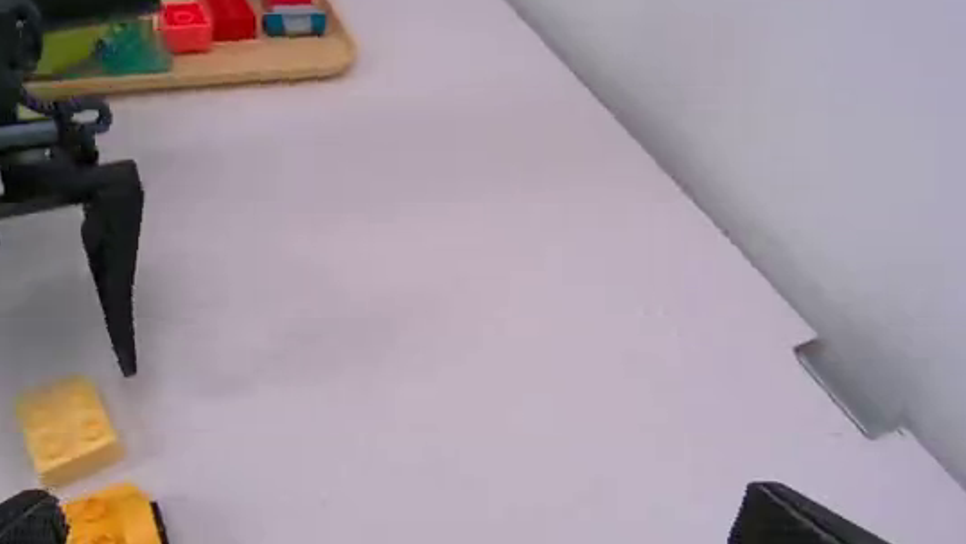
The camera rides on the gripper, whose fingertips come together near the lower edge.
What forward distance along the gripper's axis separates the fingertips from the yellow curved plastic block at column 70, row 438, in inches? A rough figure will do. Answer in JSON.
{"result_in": 6}
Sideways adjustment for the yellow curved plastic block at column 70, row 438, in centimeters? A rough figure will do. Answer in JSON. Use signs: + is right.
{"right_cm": -14}
